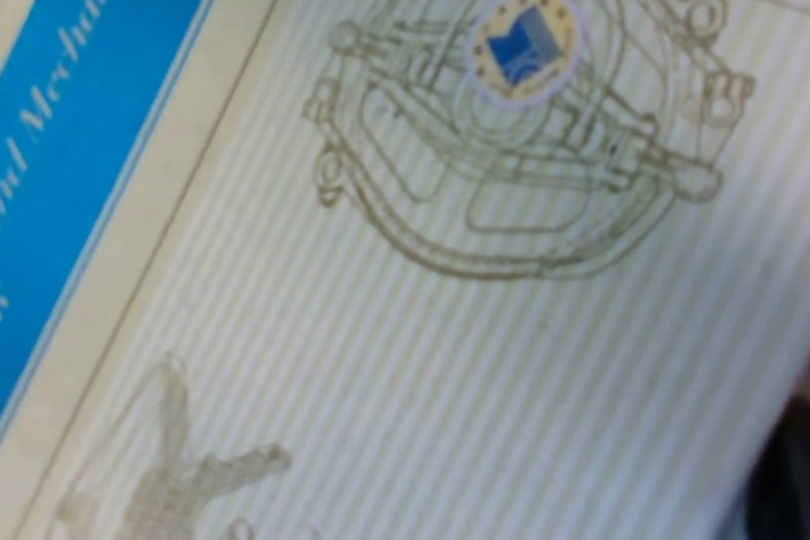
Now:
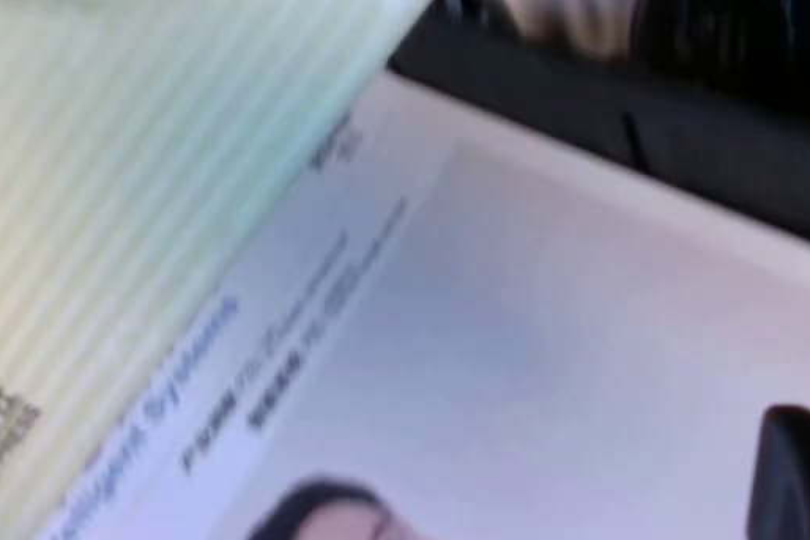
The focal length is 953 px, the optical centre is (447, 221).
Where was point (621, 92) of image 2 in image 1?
out of view
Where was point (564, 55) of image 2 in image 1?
out of view
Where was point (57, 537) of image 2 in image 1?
out of view
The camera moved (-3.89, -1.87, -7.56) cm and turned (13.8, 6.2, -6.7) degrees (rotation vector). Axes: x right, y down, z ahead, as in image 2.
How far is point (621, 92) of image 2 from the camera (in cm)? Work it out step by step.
Match in image 1: out of view, so can't triangulate
Estimated depth ≈ 21.6 cm
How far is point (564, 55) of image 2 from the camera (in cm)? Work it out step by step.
Match in image 1: out of view, so can't triangulate
Estimated depth ≈ 22.3 cm
